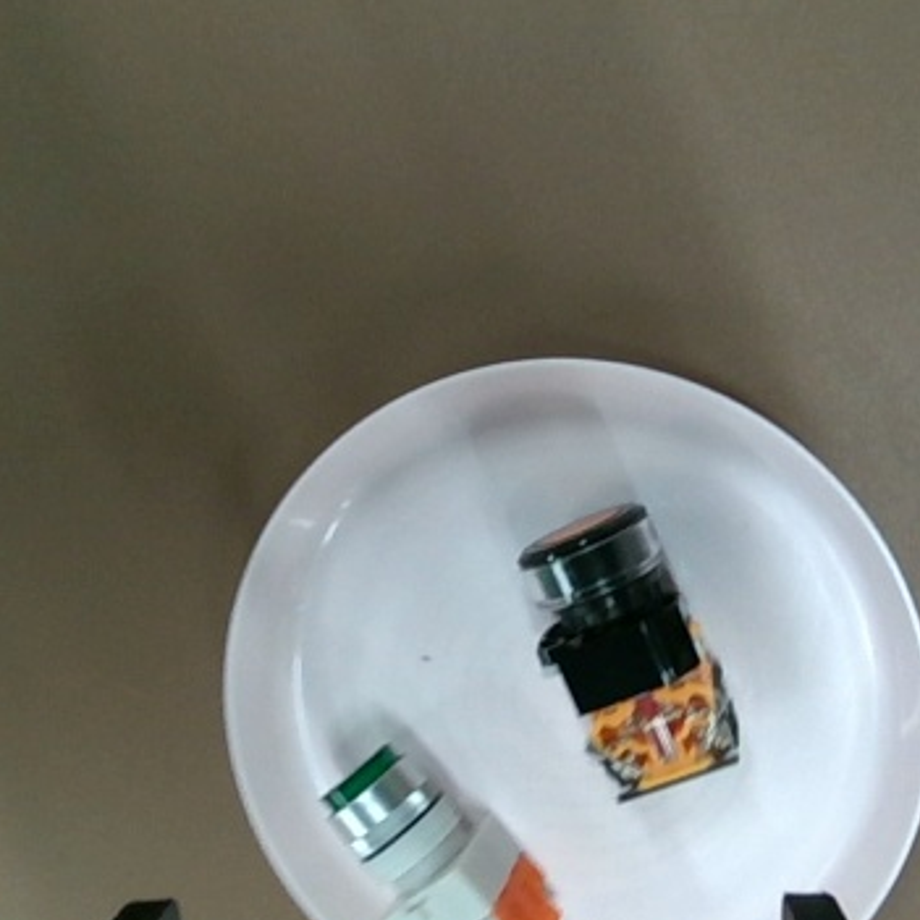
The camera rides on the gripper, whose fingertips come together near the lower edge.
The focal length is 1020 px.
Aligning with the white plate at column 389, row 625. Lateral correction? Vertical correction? 3.2 centimetres to the left and 2.4 centimetres up in the gripper's frame.
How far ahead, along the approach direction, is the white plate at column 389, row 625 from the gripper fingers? Approx. 12.1 centimetres.
